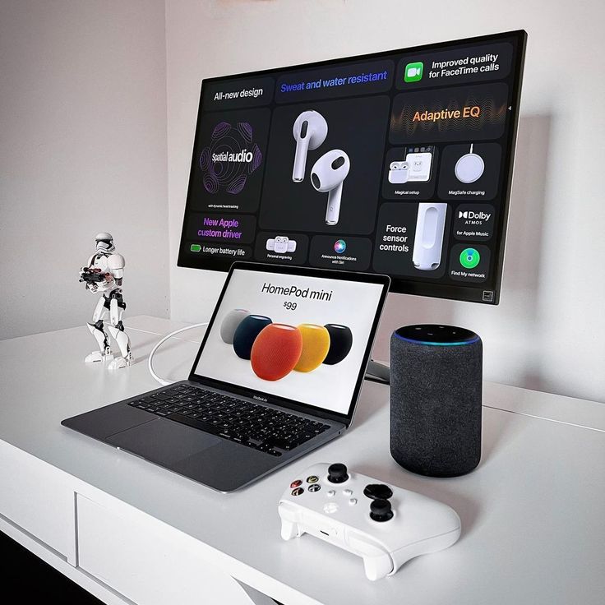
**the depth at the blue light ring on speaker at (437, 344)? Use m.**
0.867 m

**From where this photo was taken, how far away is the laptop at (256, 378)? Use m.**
1.058 m

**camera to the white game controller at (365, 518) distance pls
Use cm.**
76.5 cm

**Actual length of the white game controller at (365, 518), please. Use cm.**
15.3 cm

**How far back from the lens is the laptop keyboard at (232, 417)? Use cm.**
98.8 cm

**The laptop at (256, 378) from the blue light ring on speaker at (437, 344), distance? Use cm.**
27.0 cm

